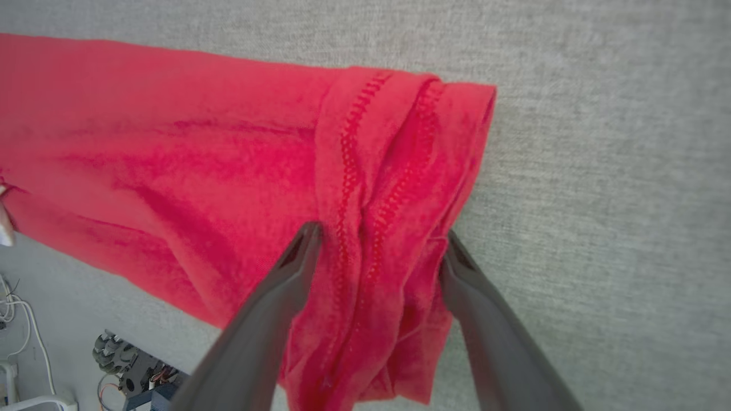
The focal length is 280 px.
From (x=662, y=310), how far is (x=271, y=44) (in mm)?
167

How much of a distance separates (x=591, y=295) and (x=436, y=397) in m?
0.070

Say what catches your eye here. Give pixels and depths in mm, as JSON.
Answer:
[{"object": "bunched hem", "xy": [400, 172], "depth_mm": 92}]

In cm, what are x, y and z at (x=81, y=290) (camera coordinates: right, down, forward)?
(-21.0, 6.4, 20.1)

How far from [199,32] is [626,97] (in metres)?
0.168

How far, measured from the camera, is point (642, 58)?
0.077 metres

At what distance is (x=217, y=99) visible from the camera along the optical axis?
11.4cm

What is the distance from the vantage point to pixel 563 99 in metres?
0.085

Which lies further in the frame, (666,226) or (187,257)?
(187,257)

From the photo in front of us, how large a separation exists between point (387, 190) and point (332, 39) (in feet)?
0.207

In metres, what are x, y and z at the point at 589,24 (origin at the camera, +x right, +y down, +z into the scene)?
(0.069, -0.055, 0.081)

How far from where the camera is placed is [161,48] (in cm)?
13.4

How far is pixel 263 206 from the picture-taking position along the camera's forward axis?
0.391 ft

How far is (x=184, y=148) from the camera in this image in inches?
5.13

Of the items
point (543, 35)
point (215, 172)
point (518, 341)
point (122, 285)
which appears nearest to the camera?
point (518, 341)

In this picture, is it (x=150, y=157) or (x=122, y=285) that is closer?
(x=150, y=157)

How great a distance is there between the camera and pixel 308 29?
0.356ft

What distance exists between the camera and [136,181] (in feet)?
0.471
